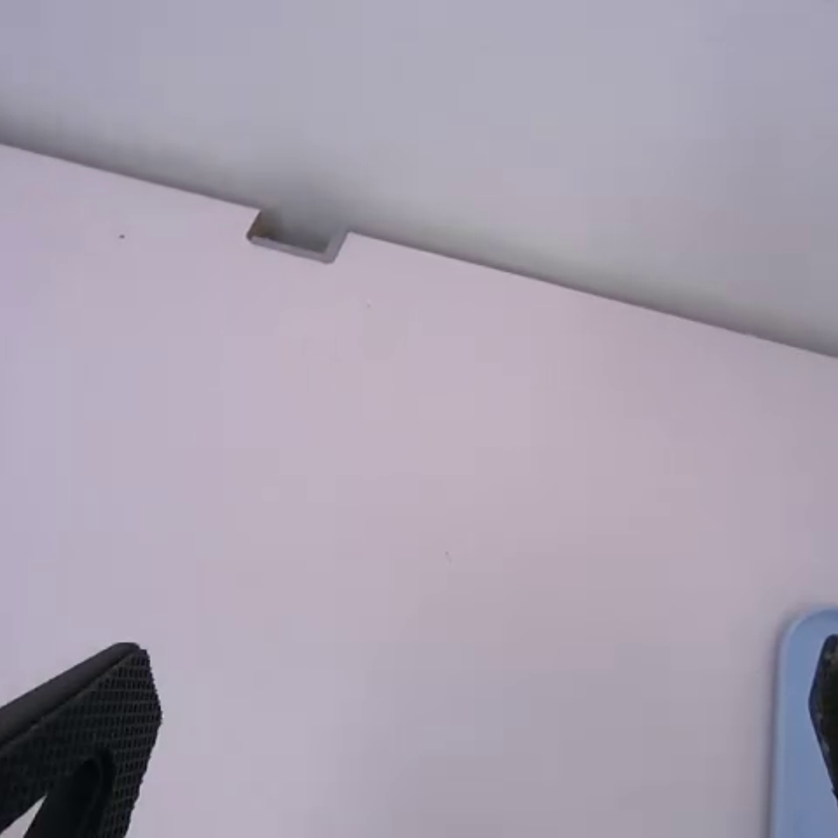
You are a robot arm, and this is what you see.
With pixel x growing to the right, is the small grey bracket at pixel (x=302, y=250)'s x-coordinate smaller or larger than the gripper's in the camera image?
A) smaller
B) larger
A
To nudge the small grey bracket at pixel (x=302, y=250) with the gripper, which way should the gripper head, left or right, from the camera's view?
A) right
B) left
B
